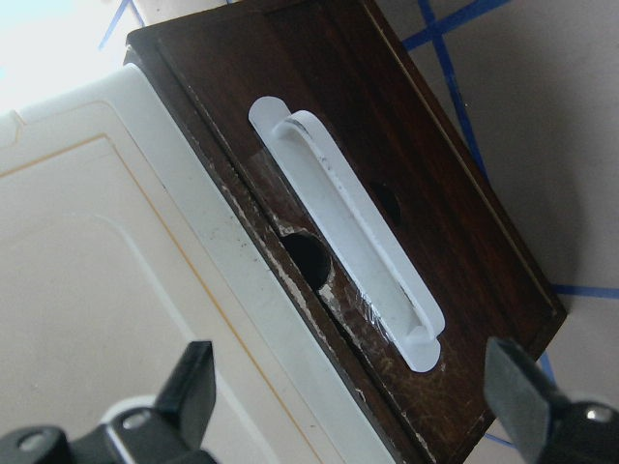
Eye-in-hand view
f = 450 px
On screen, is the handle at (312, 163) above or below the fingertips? above
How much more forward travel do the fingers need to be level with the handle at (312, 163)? 12.9 centimeters
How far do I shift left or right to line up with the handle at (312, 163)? left 1.7 centimeters
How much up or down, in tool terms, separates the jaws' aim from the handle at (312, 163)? up 5.4 centimeters
